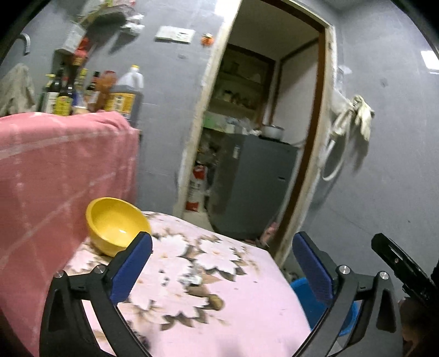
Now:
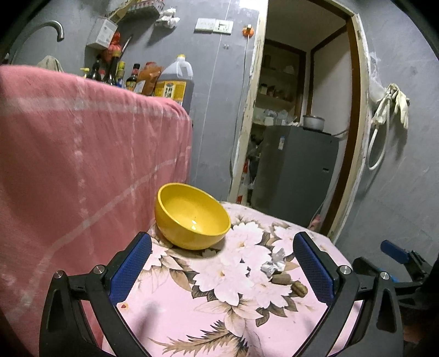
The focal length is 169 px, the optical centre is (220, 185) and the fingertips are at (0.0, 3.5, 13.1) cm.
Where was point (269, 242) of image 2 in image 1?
[191, 255]
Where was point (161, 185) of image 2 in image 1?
[92, 200]
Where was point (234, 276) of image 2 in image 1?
[150, 284]
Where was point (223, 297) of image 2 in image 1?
[136, 301]
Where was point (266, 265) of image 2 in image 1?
[182, 277]
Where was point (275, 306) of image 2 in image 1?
[184, 316]
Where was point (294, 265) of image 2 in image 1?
[214, 278]
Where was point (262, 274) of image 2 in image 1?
[178, 285]
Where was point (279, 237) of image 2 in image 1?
[204, 250]
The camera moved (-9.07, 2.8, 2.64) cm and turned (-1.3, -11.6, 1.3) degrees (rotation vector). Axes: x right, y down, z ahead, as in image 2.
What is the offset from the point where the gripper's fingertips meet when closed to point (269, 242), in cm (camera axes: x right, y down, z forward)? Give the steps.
In image 1: (191, 255)
Lens distortion: too large to triangulate
Depth by eye ≈ 33.1 cm
Right of the camera ≈ 10.3 cm
Down from the camera ≈ 12.0 cm
Offset = (right, down, depth) - fingertips = (10.3, 12.0, 33.1) - (0.0, 3.5, 13.1) = (10.3, 8.5, 20.0) cm
Between the fingers? no
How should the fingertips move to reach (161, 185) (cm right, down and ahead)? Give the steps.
In image 1: (92, 200)
Lens distortion: too large to triangulate
Depth by eye ≈ 34.8 cm
Right of the camera ≈ -12.6 cm
Down from the camera ≈ 0.1 cm
Offset = (right, down, depth) - fingertips = (-12.6, 0.1, 34.8) - (0.0, 3.5, 13.1) = (-12.6, -3.4, 21.7) cm
Between the fingers? no
